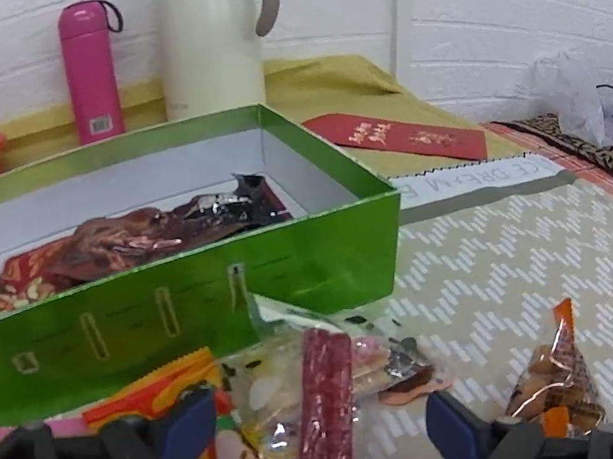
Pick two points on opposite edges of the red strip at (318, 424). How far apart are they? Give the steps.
Physical span ≈ 1.9 cm
Edge pixels: (300, 424), (353, 424)
Span in pixels = 353 − 300 = 53 px
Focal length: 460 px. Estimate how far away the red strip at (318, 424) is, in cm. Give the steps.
Distance = focal length × physical span / span in pixels = 460 × 1.9 / 53 = 16.5 cm
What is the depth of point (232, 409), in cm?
19.3
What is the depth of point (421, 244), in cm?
32.3
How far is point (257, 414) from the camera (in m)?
0.185
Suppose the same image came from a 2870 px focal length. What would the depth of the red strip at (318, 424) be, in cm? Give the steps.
Distance = focal length × physical span / span in pixels = 2870 × 1.9 / 53 = 102.9 cm
